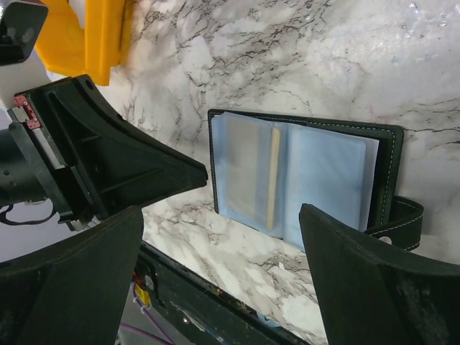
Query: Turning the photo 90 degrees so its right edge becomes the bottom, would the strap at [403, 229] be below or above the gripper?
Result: below
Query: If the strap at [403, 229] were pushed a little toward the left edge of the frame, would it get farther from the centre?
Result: no
